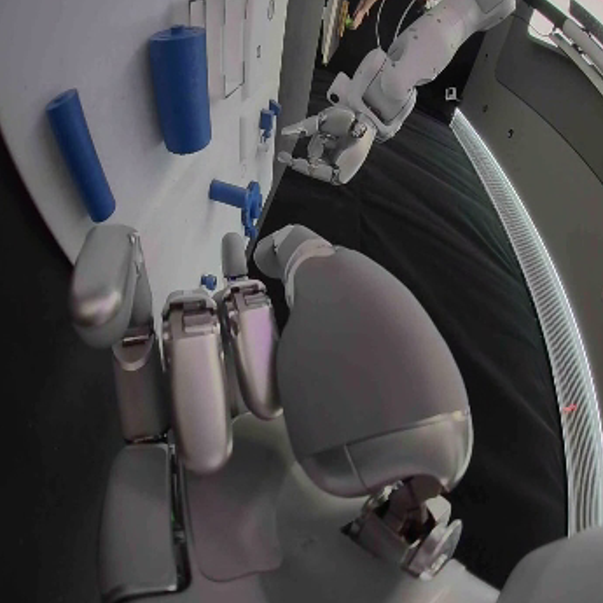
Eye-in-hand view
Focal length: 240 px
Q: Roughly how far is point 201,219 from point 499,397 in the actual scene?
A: 1205 mm.
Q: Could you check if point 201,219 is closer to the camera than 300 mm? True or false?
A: True.
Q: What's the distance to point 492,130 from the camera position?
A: 1788 mm.
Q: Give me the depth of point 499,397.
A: 802 mm.
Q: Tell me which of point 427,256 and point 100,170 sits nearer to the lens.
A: Point 100,170.
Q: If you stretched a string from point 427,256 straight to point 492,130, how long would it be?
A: 2048 mm.
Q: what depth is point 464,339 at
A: 908 mm.
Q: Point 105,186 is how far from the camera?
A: 81 mm.
